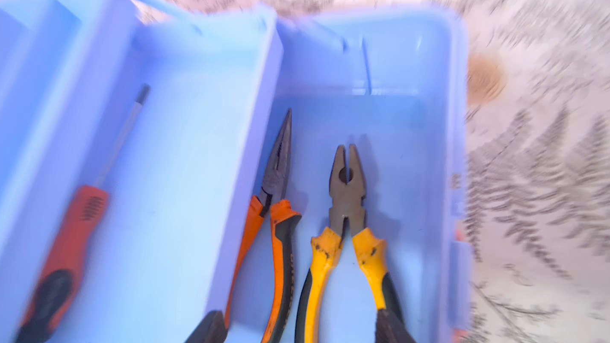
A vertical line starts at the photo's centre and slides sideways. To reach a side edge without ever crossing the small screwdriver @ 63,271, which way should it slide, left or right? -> right
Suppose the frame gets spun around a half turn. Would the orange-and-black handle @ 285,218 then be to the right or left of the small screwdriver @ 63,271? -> left
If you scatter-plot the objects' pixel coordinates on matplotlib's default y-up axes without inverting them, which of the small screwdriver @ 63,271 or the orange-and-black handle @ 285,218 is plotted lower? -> the orange-and-black handle
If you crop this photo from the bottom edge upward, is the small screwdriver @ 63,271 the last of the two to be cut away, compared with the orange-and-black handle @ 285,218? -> no
